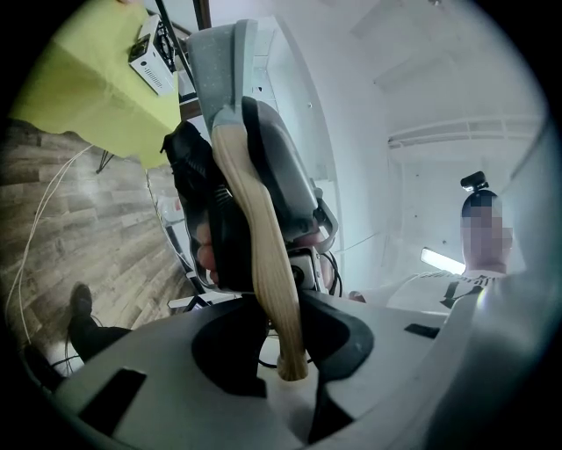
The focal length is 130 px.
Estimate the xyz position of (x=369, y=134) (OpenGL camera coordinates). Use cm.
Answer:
(135.6, 139.0, -159.0)

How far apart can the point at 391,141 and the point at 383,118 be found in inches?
17.76

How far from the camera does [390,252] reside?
2.148 meters

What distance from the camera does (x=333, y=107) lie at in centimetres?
136.0

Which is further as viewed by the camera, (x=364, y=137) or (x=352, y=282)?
(x=352, y=282)

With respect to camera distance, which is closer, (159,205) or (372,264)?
(159,205)

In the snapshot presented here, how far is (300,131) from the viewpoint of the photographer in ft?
10.481

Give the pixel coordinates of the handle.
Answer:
(259, 263)

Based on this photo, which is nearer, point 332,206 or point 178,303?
point 178,303

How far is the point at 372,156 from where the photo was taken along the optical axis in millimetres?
1690

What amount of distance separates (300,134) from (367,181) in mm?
2480

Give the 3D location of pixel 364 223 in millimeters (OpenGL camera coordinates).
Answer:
(1341, 19, -1924)

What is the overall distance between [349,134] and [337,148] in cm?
32.5

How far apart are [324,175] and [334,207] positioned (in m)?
2.330

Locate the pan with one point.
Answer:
[231, 76]

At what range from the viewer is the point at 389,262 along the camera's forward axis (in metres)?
2.189

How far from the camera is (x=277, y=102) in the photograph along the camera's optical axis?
9.244 ft

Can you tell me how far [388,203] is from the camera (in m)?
1.964

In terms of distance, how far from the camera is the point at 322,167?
359.4 centimetres
